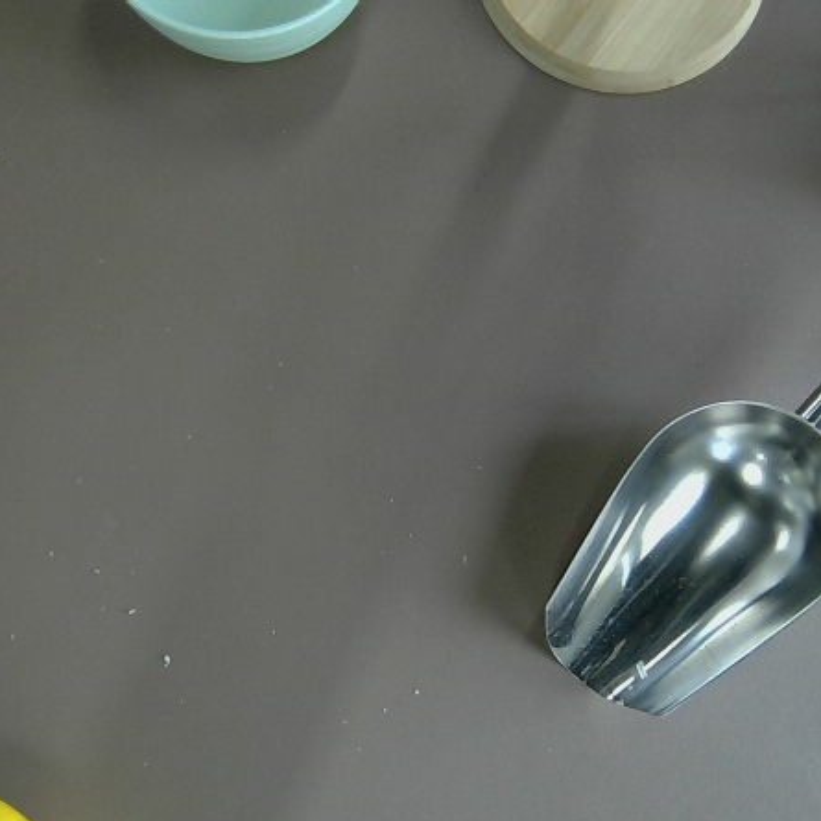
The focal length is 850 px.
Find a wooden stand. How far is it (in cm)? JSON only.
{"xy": [596, 45], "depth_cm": 41.8}
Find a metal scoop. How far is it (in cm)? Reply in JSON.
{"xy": [720, 535], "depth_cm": 37.8}
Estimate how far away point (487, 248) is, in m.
0.415
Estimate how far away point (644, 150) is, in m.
0.424
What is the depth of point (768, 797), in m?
0.385
